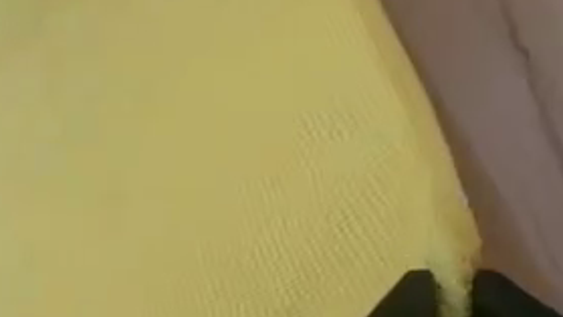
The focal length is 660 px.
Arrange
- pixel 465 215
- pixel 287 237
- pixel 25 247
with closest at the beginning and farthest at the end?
pixel 465 215
pixel 287 237
pixel 25 247

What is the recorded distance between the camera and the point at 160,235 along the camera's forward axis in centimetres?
17.1

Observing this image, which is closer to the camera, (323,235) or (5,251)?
(323,235)

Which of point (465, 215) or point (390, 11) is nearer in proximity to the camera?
point (465, 215)

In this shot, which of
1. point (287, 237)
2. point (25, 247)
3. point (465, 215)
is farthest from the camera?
point (25, 247)

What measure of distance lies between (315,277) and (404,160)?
0.03 metres

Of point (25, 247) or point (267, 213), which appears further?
point (25, 247)

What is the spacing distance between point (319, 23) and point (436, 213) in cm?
6.2

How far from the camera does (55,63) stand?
0.21 meters

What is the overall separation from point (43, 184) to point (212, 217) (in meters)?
0.06

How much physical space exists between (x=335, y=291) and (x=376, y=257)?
0.038 feet

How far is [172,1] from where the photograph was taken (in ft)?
0.65

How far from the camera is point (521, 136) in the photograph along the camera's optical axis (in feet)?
0.43

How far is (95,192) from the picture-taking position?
187 millimetres

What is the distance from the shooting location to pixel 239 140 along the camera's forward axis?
16.8 cm

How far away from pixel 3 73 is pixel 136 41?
0.175 feet

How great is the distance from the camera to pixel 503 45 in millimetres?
140

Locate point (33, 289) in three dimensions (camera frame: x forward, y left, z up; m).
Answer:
(0.188, 0.065, -0.036)

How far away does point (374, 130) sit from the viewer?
0.15 metres

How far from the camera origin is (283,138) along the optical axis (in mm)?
161

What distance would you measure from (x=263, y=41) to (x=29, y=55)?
0.09 metres

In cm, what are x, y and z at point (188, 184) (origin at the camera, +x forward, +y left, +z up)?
(17.1, 2.2, -0.7)

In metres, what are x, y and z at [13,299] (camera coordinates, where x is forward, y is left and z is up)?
(0.190, 0.072, -0.039)
